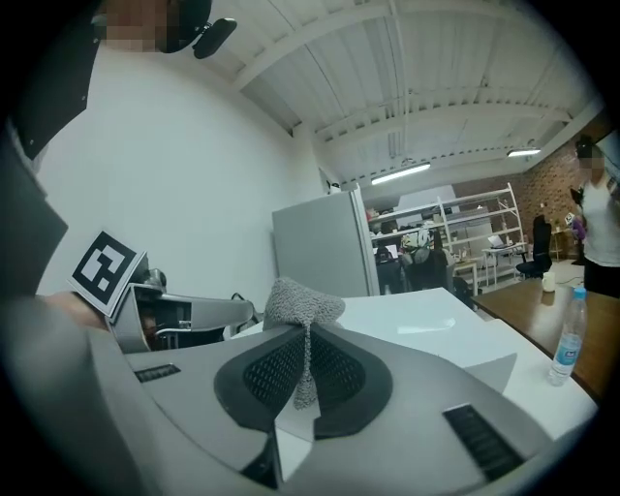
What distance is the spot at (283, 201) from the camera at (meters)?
1.360 meters

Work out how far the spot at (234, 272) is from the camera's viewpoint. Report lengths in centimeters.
80.3 centimeters

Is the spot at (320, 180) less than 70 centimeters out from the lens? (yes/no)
no

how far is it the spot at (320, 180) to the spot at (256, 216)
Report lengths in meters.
0.958 meters

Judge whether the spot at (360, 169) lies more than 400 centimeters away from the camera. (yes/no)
no

